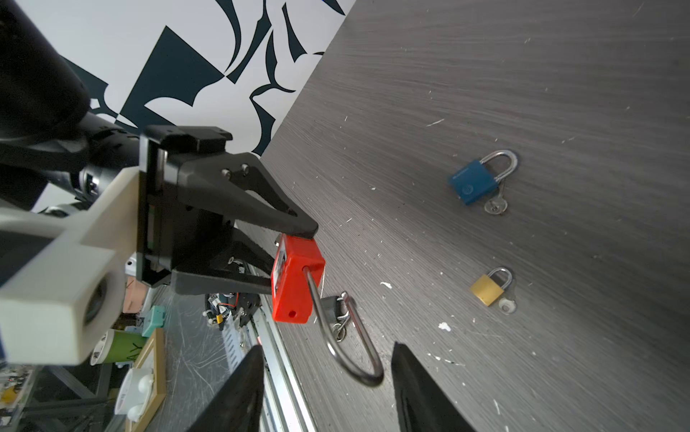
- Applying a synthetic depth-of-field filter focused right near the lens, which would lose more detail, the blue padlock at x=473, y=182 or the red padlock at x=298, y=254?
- the blue padlock
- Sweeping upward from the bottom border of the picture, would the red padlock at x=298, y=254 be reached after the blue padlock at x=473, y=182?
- no
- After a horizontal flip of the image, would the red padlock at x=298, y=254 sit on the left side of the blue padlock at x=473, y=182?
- no
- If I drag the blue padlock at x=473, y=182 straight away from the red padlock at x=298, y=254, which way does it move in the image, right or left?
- right
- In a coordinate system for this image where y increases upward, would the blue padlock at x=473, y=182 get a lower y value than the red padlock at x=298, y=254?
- no
